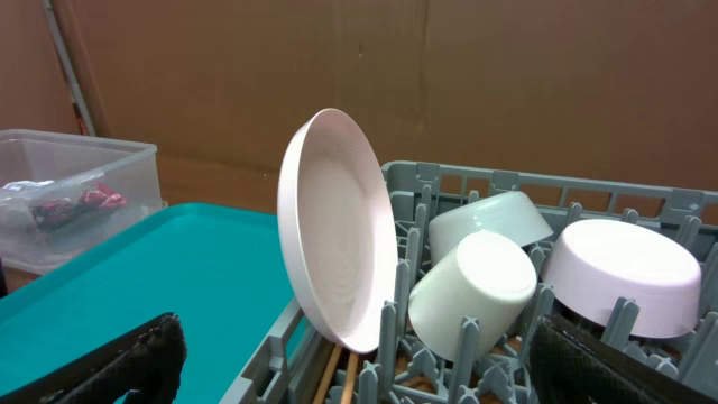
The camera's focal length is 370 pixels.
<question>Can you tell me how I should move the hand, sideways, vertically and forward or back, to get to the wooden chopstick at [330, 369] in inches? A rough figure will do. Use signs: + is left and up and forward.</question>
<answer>+1, -6, +5</answer>
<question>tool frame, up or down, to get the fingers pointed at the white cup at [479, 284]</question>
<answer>down</answer>
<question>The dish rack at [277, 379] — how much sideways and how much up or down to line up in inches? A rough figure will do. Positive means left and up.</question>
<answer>+2, -4</answer>
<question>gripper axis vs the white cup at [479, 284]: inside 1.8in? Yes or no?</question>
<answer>No</answer>
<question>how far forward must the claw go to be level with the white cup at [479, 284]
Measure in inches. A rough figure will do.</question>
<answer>5</answer>
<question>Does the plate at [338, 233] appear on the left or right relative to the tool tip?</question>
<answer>left</answer>
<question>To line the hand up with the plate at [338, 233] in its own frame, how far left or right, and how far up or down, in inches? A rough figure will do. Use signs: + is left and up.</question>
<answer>+1, -3</answer>
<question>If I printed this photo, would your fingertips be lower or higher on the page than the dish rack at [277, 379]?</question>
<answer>Higher</answer>
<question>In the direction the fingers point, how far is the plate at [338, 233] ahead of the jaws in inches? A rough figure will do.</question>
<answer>8</answer>
